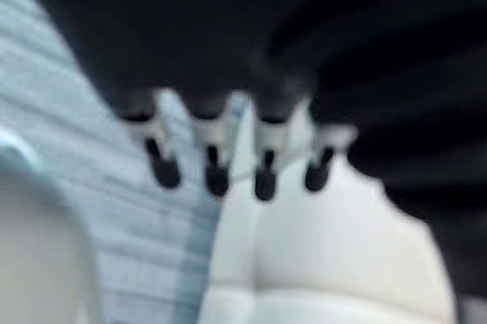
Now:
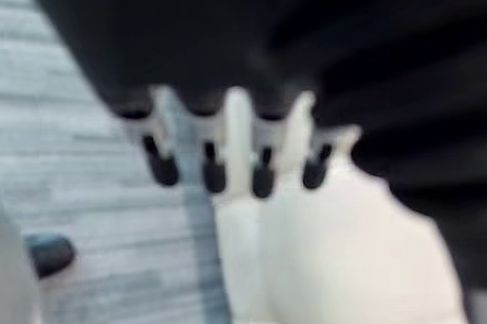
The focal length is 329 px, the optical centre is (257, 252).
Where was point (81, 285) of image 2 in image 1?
hidden
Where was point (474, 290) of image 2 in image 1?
on the gripper
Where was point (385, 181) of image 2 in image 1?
on the gripper
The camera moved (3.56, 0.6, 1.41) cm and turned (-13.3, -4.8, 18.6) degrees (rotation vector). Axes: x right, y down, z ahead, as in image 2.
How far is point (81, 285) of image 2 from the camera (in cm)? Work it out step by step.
In image 1: hidden, so can't triangulate
Estimated depth ≈ 54.5 cm
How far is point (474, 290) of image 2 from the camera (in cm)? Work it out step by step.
In image 1: it moves with the camera, so can't triangulate
Estimated depth ≈ 11.1 cm
